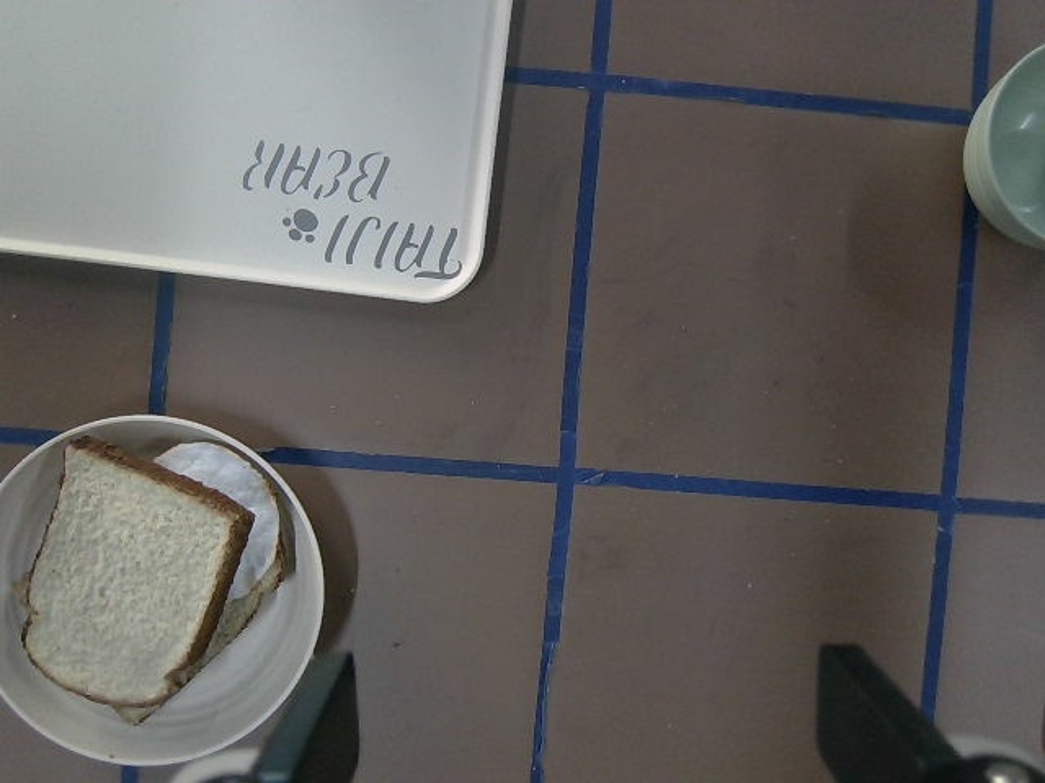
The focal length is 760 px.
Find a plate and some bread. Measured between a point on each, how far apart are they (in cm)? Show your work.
Plate: pixel (255, 672), depth ~ 44.5 cm
Bread: pixel (142, 545), depth ~ 40.8 cm
Offset in the image plane ~ 9.5 cm
Depth offset = 44.5 - 40.8 = 3.7 cm
Distance = sqrt(offset in the image plane**2 + depth offset**2) = sqrt(9.5**2 + 3.7**2) = 10.2 cm
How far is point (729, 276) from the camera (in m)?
0.46
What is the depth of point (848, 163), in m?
0.46
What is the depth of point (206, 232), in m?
0.45
